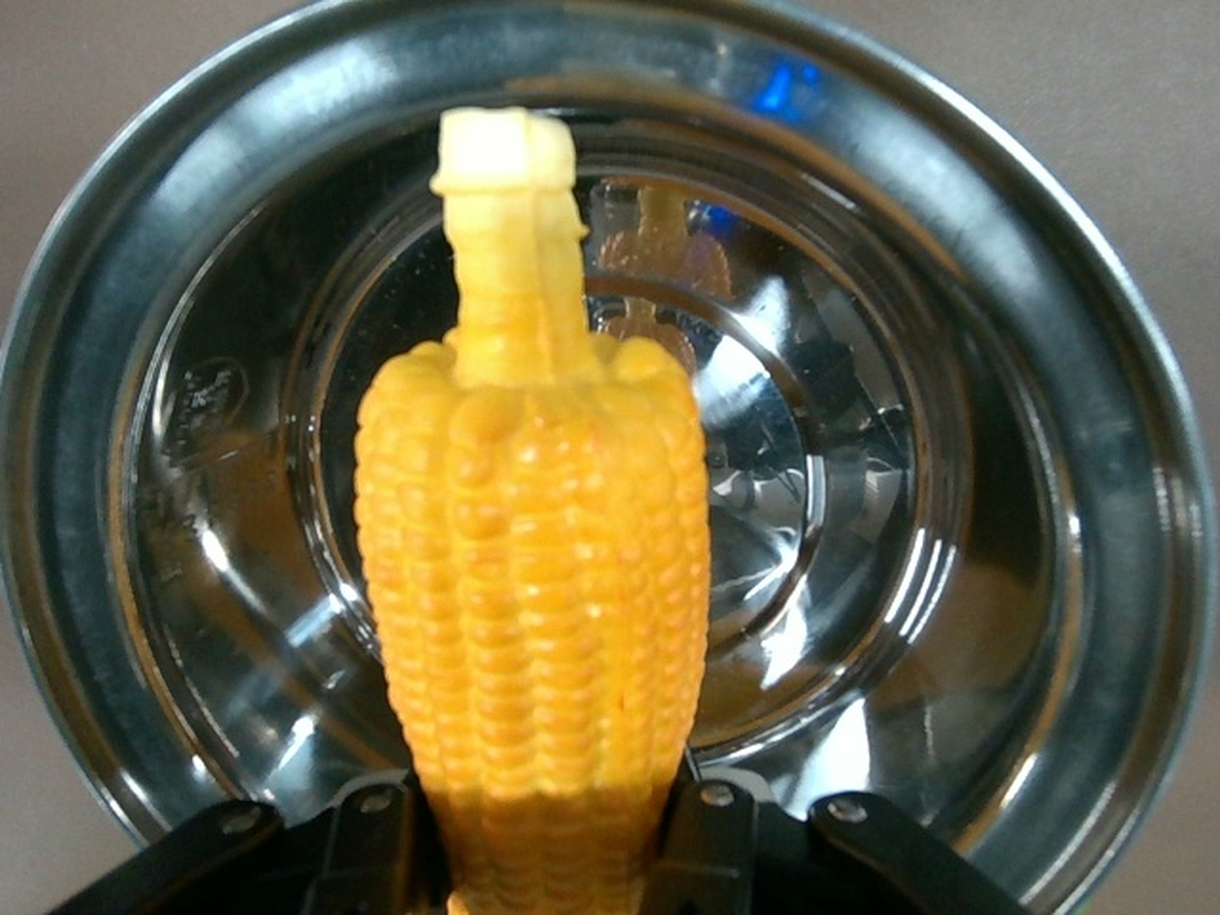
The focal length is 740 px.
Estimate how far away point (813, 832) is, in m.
0.11
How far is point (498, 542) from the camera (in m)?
0.10
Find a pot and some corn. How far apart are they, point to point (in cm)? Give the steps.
Pot: at (992, 479), depth ≈ 17.9 cm
Corn: at (536, 574), depth ≈ 9.7 cm
Offset across the image ≈ 10.3 cm
Depth offset = 17.9 − 9.7 = 8.2 cm
Total distance = √(offset across the image² + depth offset²) = √(10.3² + 8.2²) = 13.2 cm
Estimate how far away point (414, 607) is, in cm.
10.2
